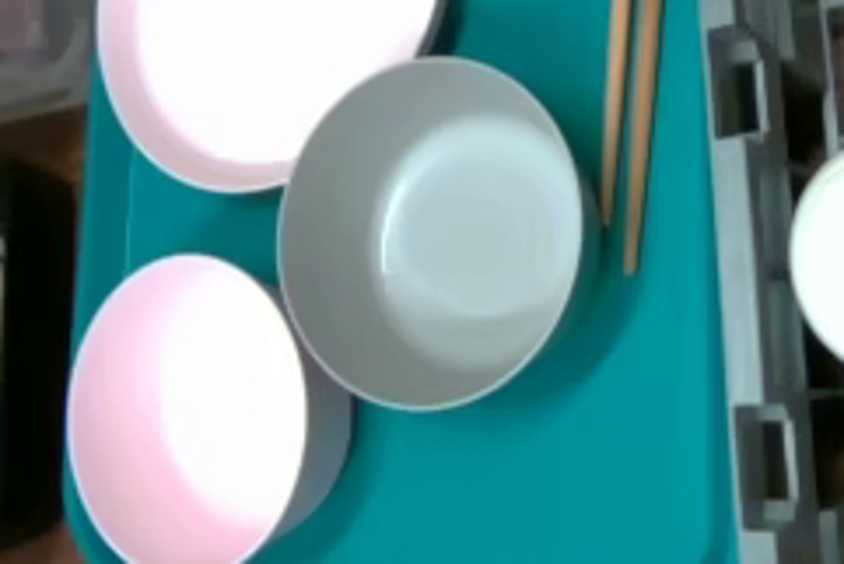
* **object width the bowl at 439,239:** 11.8 centimeters
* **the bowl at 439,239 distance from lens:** 43.1 centimeters
